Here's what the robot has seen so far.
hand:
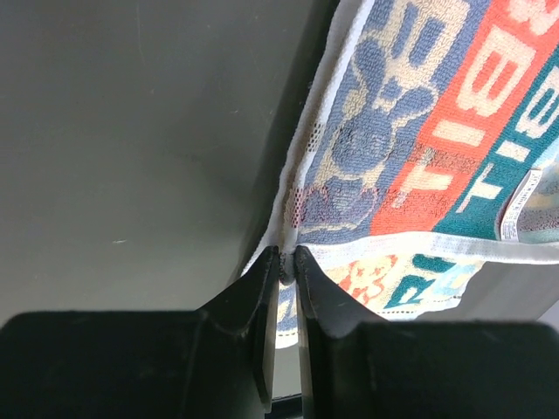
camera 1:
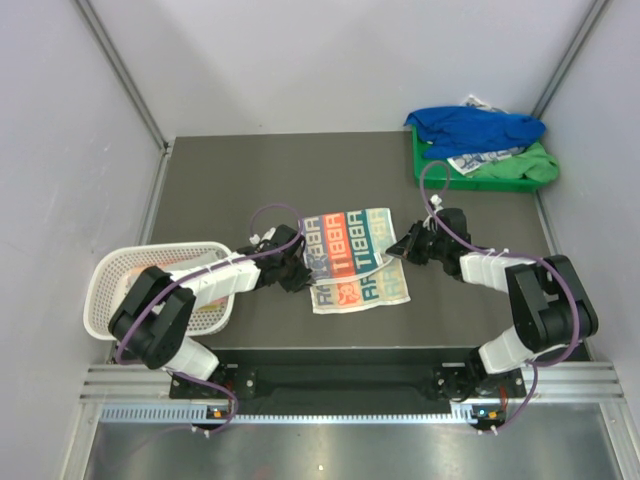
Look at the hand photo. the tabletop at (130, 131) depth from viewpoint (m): 0.108
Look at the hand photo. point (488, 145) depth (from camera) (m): 0.184
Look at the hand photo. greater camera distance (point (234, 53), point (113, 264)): point (113, 264)
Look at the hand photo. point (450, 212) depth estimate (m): 0.209
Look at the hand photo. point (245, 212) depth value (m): 0.149
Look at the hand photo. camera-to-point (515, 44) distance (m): 0.150
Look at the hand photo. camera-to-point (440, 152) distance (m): 0.170
